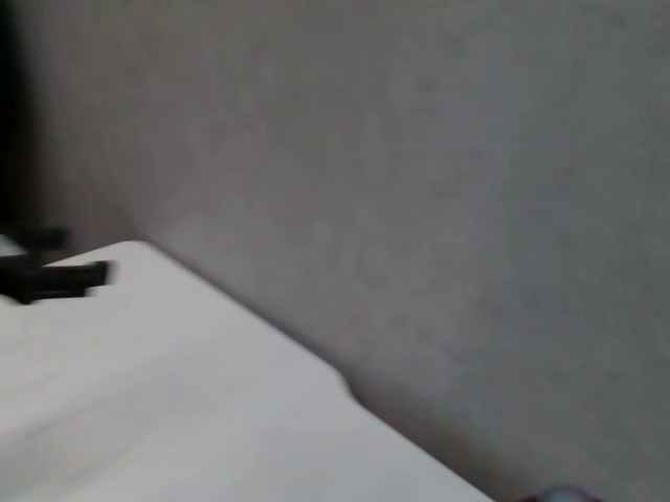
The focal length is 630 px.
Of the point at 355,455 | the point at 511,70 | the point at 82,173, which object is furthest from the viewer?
the point at 82,173

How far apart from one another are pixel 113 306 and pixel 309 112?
0.370 m

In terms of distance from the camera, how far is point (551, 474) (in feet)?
1.937

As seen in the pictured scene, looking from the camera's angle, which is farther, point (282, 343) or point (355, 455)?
point (282, 343)

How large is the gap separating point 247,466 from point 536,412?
10.89 inches

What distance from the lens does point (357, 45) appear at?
0.590 metres

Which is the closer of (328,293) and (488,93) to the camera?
(488,93)

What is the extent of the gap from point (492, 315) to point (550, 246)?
91mm

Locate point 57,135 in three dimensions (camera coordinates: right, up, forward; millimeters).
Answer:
(-458, 189, 1029)

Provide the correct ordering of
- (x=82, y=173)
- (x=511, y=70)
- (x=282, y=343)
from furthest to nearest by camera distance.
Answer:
(x=82, y=173)
(x=282, y=343)
(x=511, y=70)

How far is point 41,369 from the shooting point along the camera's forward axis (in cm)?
69.5

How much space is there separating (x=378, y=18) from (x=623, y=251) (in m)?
0.287

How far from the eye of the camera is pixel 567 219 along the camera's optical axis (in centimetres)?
51.1

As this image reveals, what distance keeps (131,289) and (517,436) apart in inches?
20.67

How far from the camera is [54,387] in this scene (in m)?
0.675

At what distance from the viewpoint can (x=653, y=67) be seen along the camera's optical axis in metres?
0.438

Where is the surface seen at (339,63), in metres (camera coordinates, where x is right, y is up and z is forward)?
(-0.002, 0.181, 0.608)

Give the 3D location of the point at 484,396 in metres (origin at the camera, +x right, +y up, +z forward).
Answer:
(0.137, -0.140, 0.614)

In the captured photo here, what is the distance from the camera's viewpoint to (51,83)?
98.6cm

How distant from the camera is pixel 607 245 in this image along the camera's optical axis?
49.6cm

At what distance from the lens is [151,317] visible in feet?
2.628

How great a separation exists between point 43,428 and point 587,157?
55.3 centimetres
